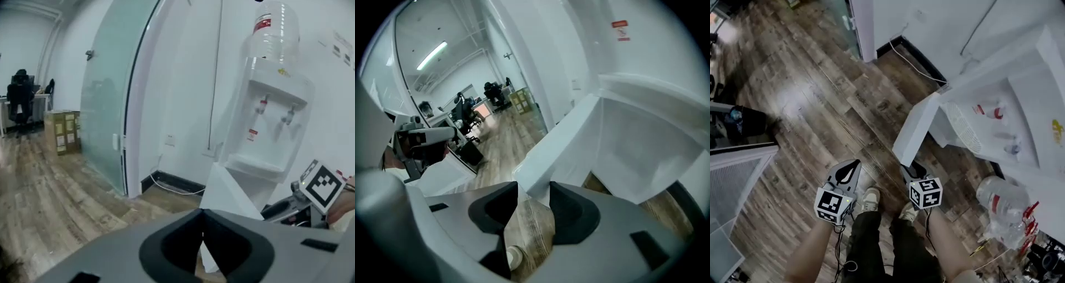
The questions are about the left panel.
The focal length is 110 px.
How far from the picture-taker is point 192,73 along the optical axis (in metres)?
0.654

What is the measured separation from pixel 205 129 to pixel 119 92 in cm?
52.6

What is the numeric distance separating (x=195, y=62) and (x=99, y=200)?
41.59 inches

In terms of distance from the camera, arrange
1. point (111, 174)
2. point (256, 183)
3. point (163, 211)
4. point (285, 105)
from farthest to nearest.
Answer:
point (111, 174), point (163, 211), point (256, 183), point (285, 105)

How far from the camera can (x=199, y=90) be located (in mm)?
654

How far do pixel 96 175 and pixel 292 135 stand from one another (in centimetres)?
127.1

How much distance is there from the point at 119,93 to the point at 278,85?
2.260 ft

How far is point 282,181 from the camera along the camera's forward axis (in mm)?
309

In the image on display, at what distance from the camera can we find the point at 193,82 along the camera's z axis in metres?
0.661

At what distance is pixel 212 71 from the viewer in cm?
60.3

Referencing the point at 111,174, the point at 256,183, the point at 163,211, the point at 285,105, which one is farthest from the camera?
the point at 111,174

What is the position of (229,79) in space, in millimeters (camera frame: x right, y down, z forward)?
(287, -377, 571)

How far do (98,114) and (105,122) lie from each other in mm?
140

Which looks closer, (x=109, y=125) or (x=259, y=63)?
(x=259, y=63)

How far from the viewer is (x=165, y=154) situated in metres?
0.837

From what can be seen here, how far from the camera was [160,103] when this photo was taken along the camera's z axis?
0.703 m

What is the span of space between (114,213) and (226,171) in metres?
0.645

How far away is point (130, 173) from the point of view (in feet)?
2.064

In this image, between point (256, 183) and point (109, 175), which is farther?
point (109, 175)

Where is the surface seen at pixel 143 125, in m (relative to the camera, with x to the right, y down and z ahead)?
(-0.193, -0.092, 0.632)

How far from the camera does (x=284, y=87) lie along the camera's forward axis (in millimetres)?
267

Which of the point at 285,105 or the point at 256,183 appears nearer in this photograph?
the point at 285,105

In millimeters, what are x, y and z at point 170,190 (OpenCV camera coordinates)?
(-61, 372, 797)
